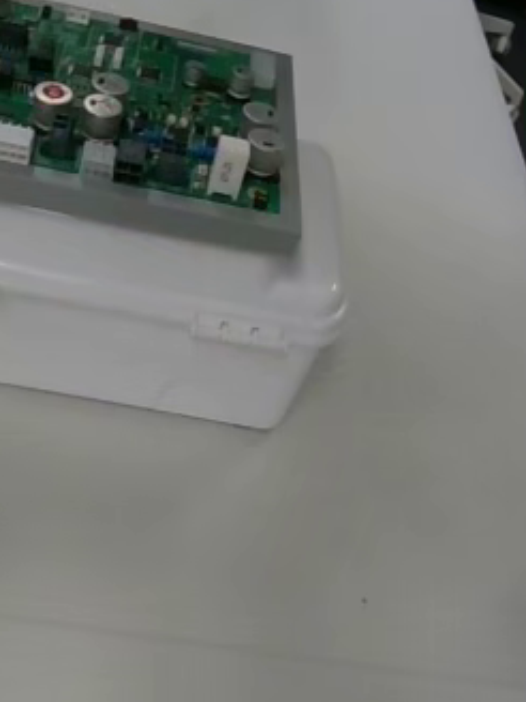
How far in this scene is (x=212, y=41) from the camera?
18.83 inches

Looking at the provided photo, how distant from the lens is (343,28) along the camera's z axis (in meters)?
0.896

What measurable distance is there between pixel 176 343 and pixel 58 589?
0.444ft

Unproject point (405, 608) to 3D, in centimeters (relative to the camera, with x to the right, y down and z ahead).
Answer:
(7.5, 13.6, 43.6)

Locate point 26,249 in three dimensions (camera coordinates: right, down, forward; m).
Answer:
(-0.109, -0.046, 0.387)

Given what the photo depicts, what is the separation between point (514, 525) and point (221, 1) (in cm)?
61.1

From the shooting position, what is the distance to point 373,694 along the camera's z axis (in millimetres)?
397

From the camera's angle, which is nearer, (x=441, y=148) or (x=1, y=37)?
(x=1, y=37)

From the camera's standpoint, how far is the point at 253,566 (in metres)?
0.429

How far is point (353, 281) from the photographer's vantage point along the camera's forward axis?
61.7 centimetres

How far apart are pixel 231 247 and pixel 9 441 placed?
16.3 cm

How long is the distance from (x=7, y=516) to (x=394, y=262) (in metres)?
0.358

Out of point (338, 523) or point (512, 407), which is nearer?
point (338, 523)

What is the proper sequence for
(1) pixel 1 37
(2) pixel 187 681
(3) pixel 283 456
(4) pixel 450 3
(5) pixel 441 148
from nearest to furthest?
1. (2) pixel 187 681
2. (1) pixel 1 37
3. (3) pixel 283 456
4. (5) pixel 441 148
5. (4) pixel 450 3

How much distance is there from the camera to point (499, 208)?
0.740m

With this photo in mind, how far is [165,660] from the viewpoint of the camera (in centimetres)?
38.1

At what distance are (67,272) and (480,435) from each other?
288mm

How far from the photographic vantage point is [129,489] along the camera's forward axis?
0.442 m

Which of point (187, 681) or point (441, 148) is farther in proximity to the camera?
point (441, 148)

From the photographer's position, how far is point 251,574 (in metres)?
0.426

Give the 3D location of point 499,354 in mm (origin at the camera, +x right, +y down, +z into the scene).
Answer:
(165, 4, 605)

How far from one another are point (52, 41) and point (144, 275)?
14.3 cm

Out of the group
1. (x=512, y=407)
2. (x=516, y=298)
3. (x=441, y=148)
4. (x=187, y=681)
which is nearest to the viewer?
(x=187, y=681)
